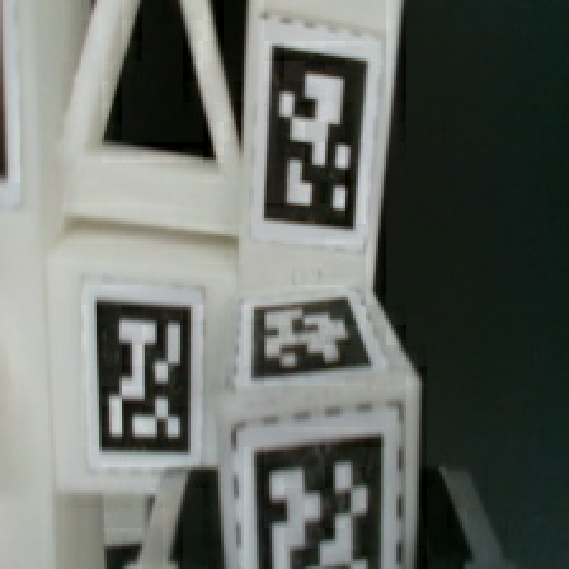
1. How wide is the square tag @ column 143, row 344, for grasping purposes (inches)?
around 1.0 inches
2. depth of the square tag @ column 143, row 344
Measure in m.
around 0.087 meters
